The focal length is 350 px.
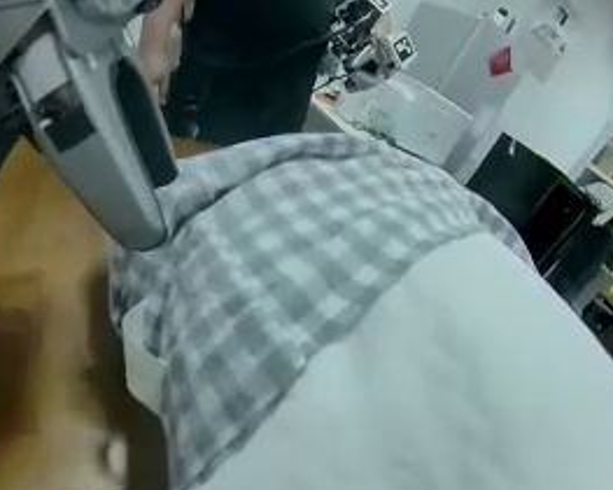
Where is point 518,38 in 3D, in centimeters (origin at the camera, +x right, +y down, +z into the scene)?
(137.5, -144.0, 211.1)

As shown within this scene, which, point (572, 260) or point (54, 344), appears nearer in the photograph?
point (54, 344)

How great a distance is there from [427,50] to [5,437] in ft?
7.437

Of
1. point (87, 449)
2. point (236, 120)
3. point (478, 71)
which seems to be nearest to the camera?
point (87, 449)

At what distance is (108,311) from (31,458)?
0.130 metres

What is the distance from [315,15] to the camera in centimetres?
79.1

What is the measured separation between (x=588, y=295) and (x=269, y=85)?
2.092 metres

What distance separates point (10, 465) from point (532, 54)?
309.7 centimetres

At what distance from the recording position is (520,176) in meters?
1.324

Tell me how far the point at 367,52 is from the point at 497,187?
92.2 centimetres

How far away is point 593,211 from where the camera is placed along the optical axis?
1353 mm

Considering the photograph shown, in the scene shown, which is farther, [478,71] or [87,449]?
[478,71]

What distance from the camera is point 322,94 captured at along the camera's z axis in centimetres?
158.5

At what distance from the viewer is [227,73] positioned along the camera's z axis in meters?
0.812

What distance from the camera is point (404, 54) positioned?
80.1 cm

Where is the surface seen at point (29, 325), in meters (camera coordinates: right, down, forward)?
(-0.210, 0.050, 0.223)

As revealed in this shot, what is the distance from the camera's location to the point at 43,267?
10.76 inches

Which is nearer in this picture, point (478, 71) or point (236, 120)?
point (236, 120)

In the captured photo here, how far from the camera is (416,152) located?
140.9 cm

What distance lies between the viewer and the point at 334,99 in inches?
61.88

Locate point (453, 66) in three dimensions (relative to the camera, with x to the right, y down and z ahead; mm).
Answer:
(733, -936, 1732)

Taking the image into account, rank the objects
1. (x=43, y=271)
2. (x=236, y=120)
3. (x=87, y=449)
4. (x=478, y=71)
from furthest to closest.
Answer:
(x=478, y=71)
(x=236, y=120)
(x=43, y=271)
(x=87, y=449)
